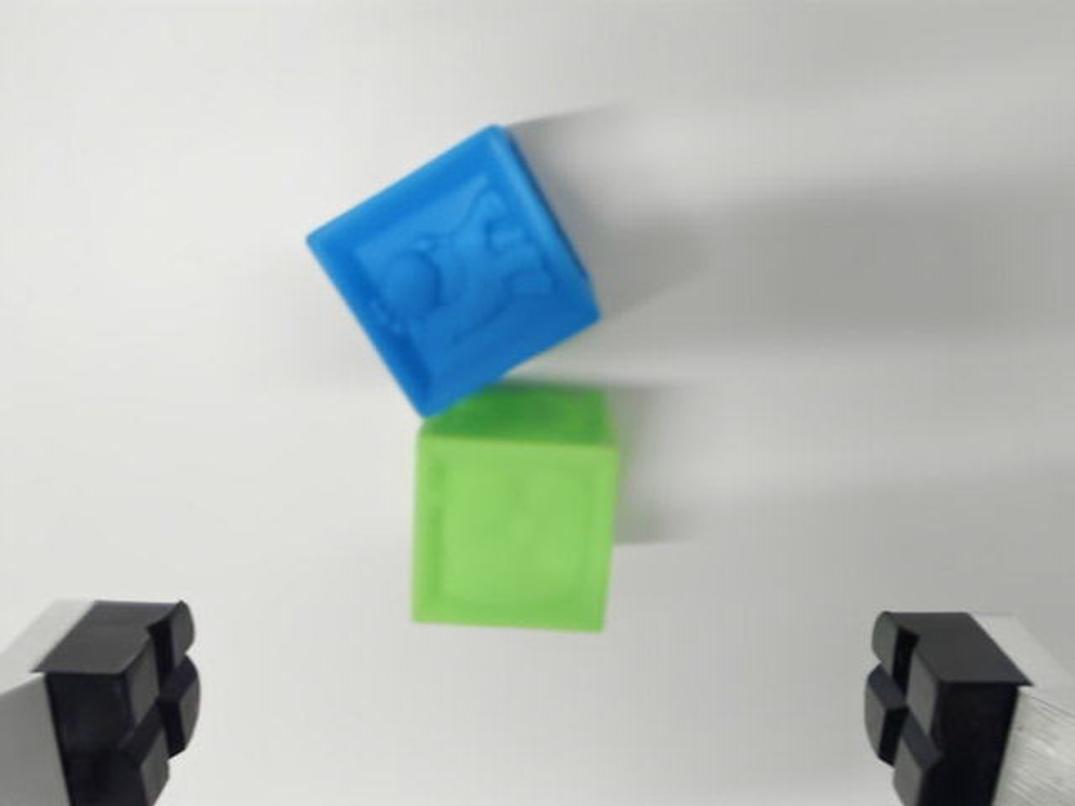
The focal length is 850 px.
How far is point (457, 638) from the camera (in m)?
0.294
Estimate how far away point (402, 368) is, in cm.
21.4
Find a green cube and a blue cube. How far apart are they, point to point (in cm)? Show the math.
Green cube: pixel (521, 462), depth ≈ 22.0 cm
Blue cube: pixel (457, 269), depth ≈ 21.0 cm
Gap in the image plane ≈ 5.1 cm
Depth gap = 22.0 - 21.0 = 1.0 cm
Total distance = sqrt(gap in the image plane^2 + depth gap^2) = sqrt(5.1^2 + 1.0^2) = 5.2 cm
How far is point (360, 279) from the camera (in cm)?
21.0
